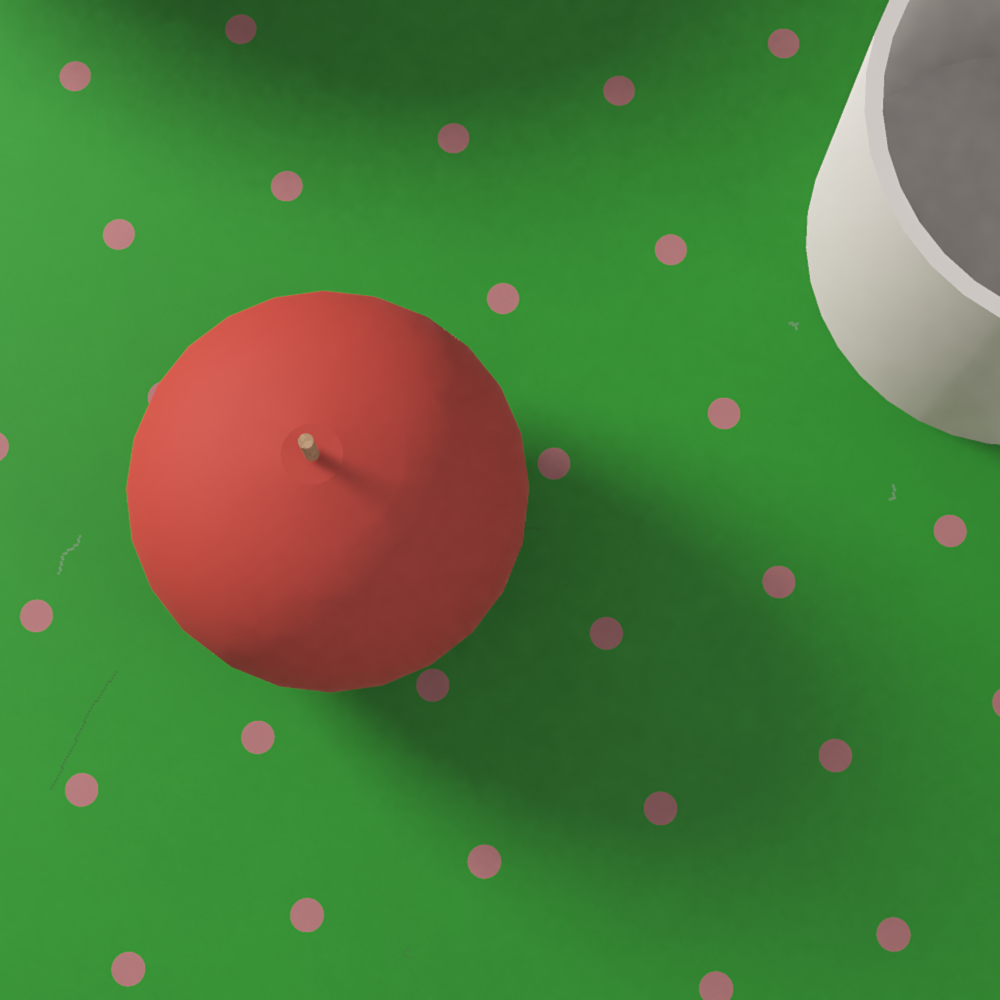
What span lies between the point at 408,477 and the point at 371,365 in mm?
21

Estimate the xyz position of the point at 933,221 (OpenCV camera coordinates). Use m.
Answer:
(0.086, -0.055, 0.429)

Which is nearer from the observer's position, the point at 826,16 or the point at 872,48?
the point at 872,48

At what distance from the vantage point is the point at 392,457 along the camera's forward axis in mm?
360

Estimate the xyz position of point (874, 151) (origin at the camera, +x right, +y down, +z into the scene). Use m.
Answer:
(0.062, -0.057, 0.357)

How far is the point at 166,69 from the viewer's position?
441 mm

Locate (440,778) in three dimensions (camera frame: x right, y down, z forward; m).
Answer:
(-0.011, 0.053, 0.414)

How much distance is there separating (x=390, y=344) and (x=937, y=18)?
12.2cm

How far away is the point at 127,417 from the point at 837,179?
145mm

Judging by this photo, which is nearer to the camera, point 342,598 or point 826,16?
point 342,598

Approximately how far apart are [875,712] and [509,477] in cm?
9.2

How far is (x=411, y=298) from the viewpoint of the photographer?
0.431m

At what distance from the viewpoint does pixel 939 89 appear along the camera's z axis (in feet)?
1.424

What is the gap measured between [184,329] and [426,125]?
0.210ft

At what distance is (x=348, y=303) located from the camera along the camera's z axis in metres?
0.377

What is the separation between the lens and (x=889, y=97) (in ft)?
1.423

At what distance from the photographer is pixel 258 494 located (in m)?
0.358

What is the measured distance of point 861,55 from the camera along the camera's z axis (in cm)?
44.0

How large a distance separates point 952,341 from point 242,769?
0.509ft

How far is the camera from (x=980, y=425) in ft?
1.356
